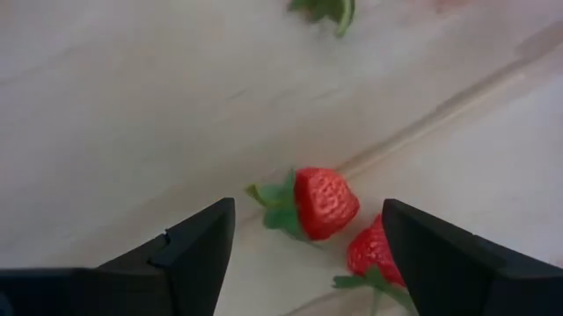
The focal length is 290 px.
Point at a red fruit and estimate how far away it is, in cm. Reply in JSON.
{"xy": [327, 202], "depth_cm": 11.3}
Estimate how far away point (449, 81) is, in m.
0.13
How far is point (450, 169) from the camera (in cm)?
14.0
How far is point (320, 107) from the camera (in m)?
0.13
